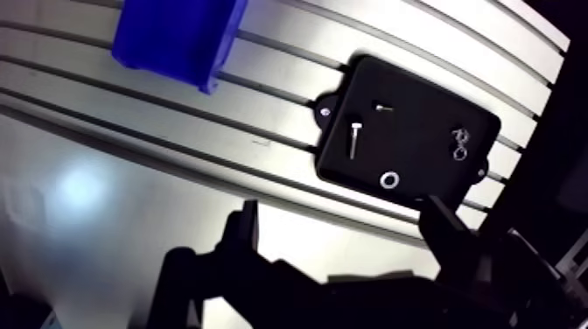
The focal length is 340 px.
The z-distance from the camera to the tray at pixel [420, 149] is 37.5 centimeters.
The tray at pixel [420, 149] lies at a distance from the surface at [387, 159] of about 4.3 centimeters.
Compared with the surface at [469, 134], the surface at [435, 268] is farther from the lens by 8.0 centimeters.
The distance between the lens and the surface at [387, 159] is 38.2 centimeters.
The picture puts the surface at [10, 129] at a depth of 37.4 centimeters.
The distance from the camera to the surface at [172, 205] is 41.1 centimeters.
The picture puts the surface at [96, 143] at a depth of 38.4 centimeters.
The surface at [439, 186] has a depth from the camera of 39.5 centimeters.
